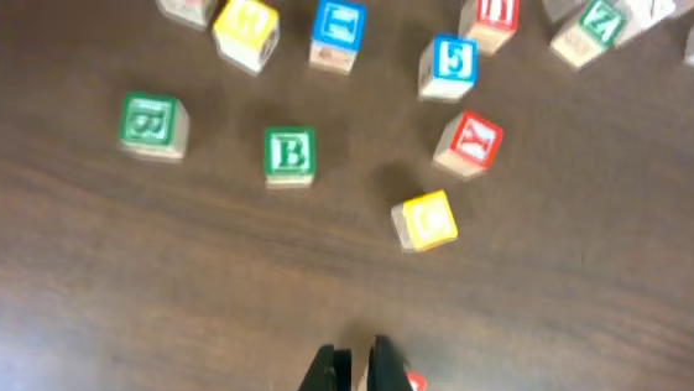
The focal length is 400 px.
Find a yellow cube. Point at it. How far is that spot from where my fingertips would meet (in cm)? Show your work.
Where the fingertips would meet: at (340, 365), depth ≈ 9.5 cm
Yellow cube: at (424, 223), depth ≈ 25.5 cm
Ahead = object depth − fingertip depth = 25.5 − 9.5 = 16.0 cm
Right of the fingertips ≈ 5.2 cm
Down from the fingertips ≈ -3.4 cm
Distance = √(ahead² + right² + down²) = √(16.0² + 5.2² + (-3.4)²) = 17.2 cm
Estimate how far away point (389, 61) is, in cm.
29.2
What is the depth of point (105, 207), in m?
0.256
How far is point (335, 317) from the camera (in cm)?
27.1
